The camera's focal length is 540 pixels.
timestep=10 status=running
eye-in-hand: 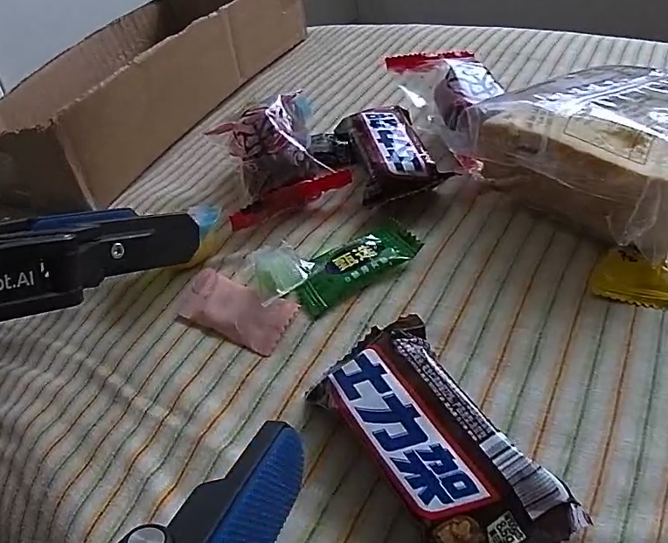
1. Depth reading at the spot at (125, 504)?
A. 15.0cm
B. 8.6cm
A. 15.0cm
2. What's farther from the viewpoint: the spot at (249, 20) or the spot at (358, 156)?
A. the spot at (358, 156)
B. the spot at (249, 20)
B. the spot at (249, 20)
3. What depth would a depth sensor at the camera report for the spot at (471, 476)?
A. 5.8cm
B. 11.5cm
B. 11.5cm
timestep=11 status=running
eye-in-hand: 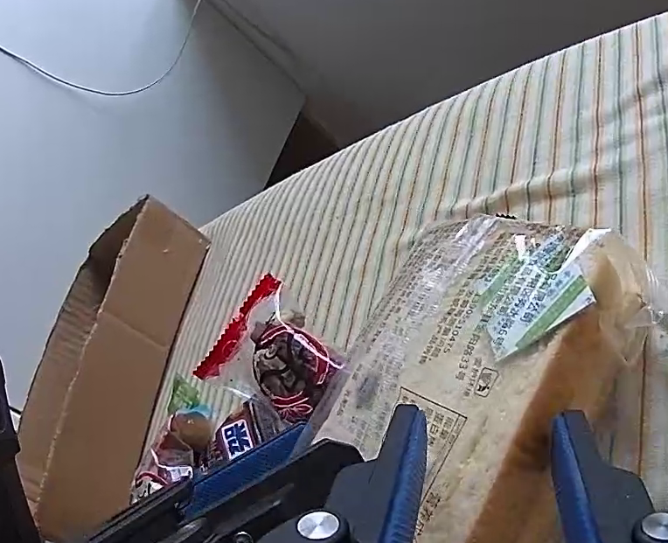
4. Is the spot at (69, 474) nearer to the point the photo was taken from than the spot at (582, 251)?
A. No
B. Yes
A. No
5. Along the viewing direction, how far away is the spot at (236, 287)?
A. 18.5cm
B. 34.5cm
B. 34.5cm
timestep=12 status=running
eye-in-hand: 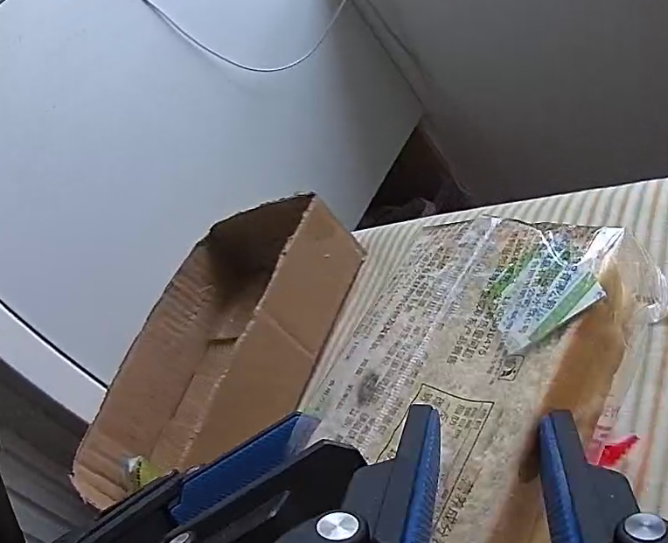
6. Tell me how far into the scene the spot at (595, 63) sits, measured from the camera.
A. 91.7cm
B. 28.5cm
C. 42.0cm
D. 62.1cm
D. 62.1cm
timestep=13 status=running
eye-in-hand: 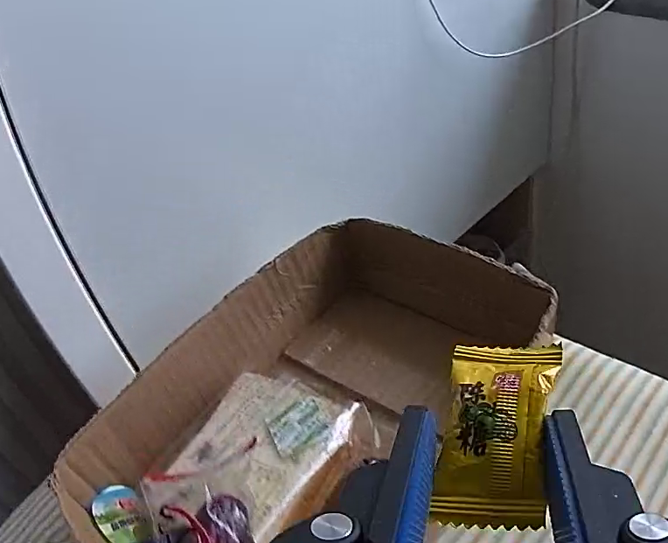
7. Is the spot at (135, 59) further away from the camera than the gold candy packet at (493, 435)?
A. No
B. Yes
B. Yes
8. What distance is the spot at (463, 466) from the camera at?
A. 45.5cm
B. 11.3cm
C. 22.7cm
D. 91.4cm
B. 11.3cm
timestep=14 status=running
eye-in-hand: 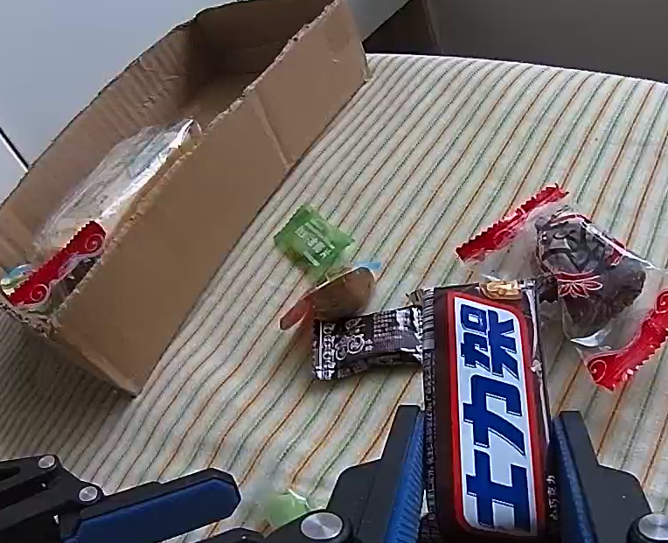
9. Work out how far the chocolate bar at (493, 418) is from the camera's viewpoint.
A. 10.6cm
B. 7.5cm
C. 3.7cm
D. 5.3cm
A. 10.6cm
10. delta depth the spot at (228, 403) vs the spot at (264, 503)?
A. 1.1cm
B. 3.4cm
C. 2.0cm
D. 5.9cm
B. 3.4cm
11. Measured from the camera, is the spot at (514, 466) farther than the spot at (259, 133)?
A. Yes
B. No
B. No
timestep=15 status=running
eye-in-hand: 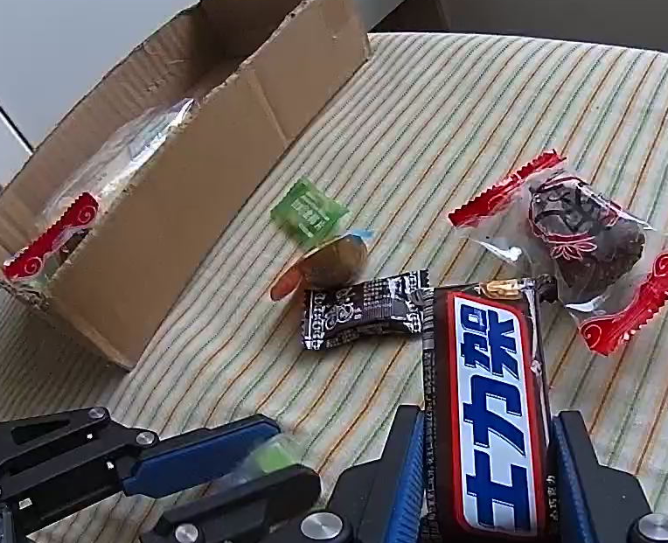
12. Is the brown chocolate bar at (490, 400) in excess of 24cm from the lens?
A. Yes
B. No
B. No
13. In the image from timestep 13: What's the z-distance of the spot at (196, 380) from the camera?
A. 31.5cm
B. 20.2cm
A. 31.5cm
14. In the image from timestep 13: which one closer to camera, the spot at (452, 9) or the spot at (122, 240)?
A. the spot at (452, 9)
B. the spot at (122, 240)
B. the spot at (122, 240)
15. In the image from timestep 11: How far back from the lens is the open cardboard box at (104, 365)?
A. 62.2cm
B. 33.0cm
B. 33.0cm
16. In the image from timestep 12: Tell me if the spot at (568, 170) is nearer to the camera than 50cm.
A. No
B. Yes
A. No
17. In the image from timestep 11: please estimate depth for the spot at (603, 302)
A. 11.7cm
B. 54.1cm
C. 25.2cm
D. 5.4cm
A. 11.7cm
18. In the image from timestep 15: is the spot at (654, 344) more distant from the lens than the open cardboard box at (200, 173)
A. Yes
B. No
B. No
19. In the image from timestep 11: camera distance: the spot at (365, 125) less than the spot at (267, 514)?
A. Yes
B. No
B. No
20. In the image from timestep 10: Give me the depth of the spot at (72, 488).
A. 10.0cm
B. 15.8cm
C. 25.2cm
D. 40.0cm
B. 15.8cm
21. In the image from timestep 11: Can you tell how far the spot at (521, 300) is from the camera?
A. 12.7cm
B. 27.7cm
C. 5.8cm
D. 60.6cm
A. 12.7cm
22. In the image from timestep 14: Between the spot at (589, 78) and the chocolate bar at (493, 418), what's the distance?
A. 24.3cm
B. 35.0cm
A. 24.3cm
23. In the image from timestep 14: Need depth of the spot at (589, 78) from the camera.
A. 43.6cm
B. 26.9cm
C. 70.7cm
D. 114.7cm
B. 26.9cm
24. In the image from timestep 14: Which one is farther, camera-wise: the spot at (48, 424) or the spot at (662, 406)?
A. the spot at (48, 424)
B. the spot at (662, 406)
A. the spot at (48, 424)
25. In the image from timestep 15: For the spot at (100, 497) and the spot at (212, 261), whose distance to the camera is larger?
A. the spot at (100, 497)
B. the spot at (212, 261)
B. the spot at (212, 261)
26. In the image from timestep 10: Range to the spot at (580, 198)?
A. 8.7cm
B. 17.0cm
B. 17.0cm
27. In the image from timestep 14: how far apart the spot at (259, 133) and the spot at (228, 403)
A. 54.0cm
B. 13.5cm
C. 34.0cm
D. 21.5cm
B. 13.5cm
